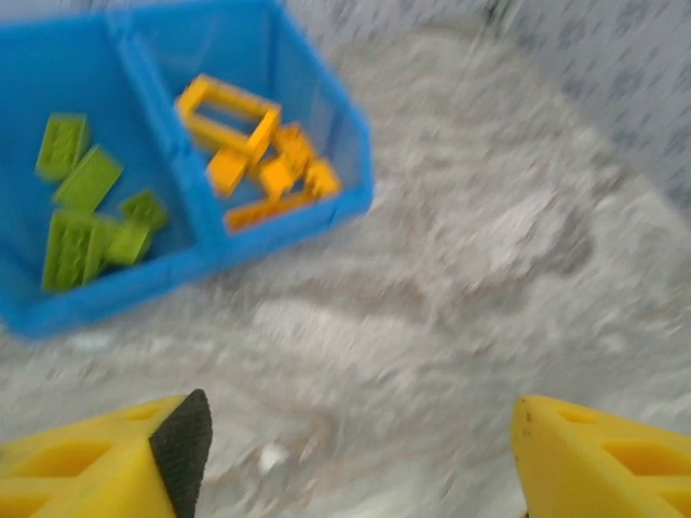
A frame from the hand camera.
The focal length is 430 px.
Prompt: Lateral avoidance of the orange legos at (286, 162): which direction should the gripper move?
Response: right

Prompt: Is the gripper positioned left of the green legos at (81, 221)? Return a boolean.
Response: false

